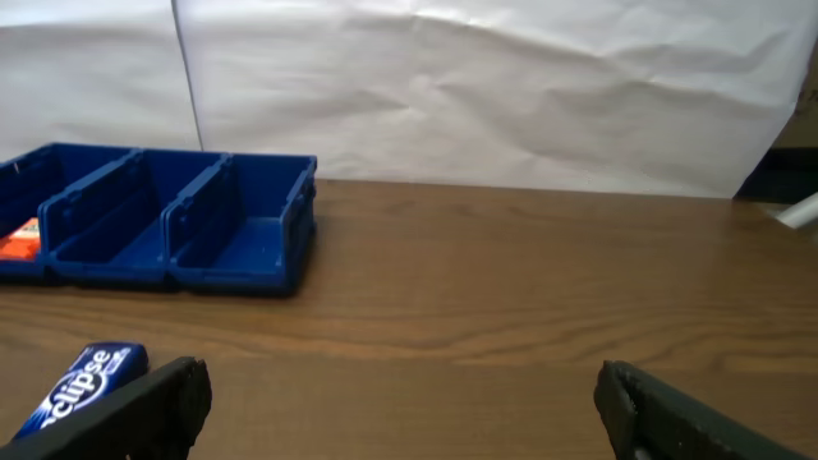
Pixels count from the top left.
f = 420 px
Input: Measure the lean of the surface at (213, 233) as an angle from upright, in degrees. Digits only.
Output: 2
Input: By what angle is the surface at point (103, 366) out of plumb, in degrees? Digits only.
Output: 86
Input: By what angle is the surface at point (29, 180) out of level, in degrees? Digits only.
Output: 88
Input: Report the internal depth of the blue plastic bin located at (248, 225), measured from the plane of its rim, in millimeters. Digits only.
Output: 79
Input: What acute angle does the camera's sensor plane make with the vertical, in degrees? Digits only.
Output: 30
